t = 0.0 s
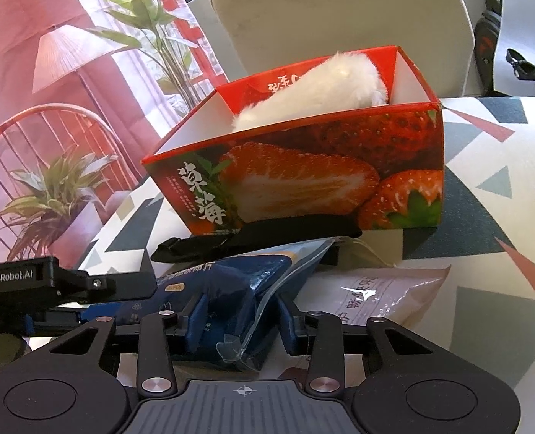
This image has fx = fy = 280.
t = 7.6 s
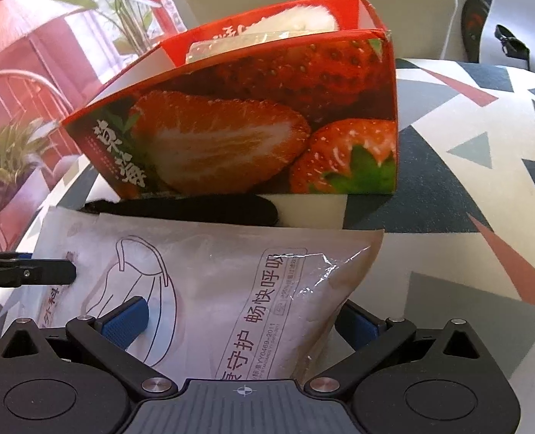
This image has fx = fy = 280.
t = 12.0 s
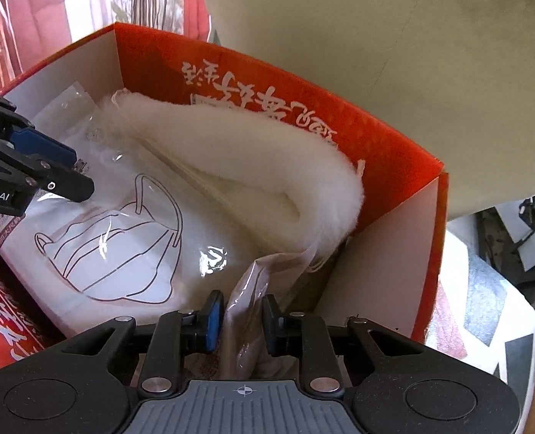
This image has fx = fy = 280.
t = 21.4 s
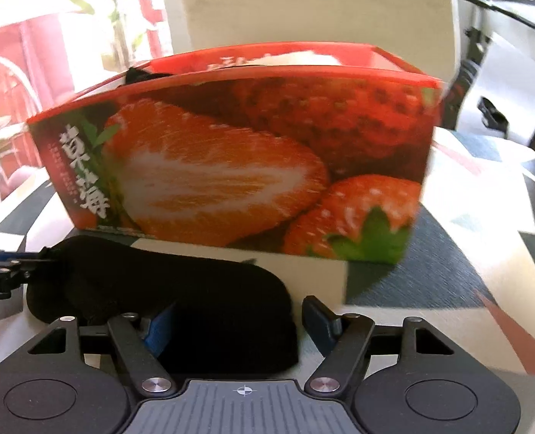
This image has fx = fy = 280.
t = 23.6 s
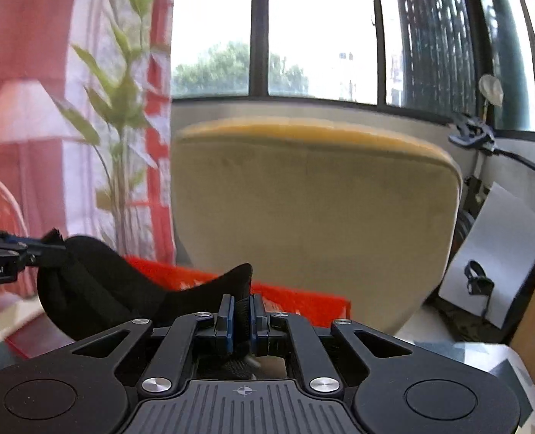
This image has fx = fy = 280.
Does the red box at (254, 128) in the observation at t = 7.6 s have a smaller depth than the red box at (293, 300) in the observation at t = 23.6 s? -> yep
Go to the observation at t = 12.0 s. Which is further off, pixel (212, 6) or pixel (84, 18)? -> pixel (84, 18)
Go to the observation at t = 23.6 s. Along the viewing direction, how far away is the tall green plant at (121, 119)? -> 25.1in
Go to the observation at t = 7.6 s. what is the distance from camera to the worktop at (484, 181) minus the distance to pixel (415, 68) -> -6.3in
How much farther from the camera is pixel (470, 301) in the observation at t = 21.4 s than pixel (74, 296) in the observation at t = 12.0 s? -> 1.6in
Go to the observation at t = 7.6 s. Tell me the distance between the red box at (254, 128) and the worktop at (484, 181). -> 7.8in
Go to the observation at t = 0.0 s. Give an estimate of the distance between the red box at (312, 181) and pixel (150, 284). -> 6.5in
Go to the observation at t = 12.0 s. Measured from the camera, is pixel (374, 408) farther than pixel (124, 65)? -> nope
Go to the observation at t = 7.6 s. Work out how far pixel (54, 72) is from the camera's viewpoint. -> 16.8in
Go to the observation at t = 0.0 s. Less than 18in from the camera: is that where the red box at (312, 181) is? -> yep
